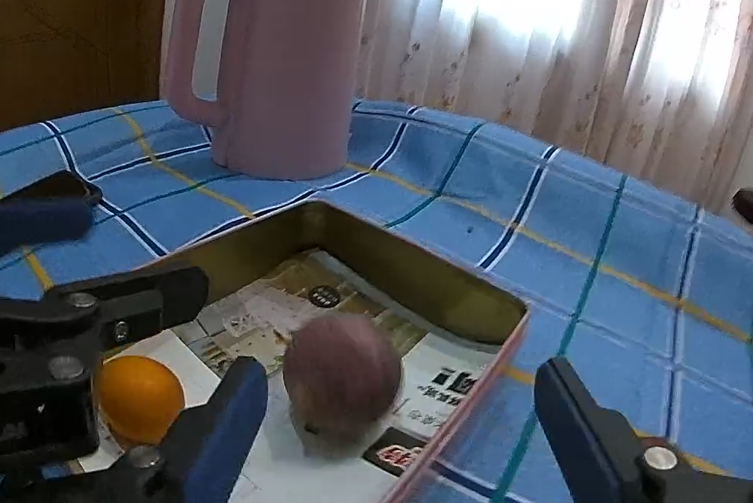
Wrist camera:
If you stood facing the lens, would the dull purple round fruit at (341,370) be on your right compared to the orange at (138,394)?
no
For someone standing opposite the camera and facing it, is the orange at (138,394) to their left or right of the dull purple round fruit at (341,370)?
right
